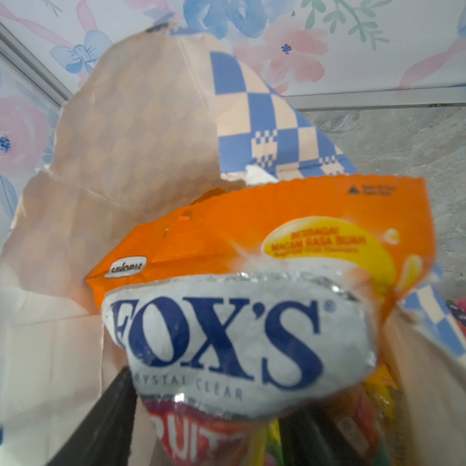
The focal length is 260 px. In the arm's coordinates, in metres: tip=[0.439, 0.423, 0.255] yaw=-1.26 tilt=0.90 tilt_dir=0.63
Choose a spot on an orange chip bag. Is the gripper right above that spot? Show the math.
Orange chip bag: at (251, 305)
Spot straight below the gripper: (196, 382)
Gap right in the picture: about 0.028 m
Gap up in the picture: about 0.021 m
Picture right, in the arm's axes = (cos(yaw), sin(yaw)) = (cos(-1.26), sin(-1.26)) = (0.306, -0.952)
Picture up, in the arm's axes = (-sin(yaw), cos(yaw)) = (0.952, 0.306)
Move = gap right * picture right + gap up * picture up = 0.028 * (0.306, -0.952) + 0.021 * (0.952, 0.306) = (0.029, -0.020) m
Goal = tip + move = (0.439, 0.423) + (0.029, -0.020) = (0.468, 0.403) m
Length of the move = sqrt(0.029^2 + (-0.020)^2) = 0.035 m
Lined up (within 0.02 m)? 0.035 >= 0.02, so no
